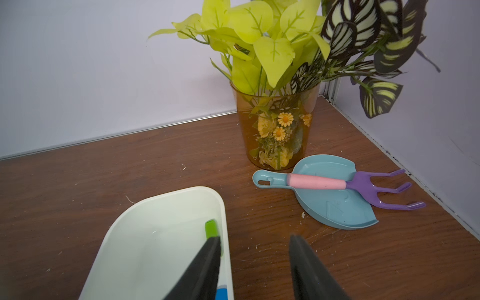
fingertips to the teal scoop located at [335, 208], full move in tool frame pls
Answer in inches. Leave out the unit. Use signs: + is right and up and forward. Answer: 5.9, -5.0, 6.4
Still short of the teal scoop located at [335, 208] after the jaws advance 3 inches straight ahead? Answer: Yes.
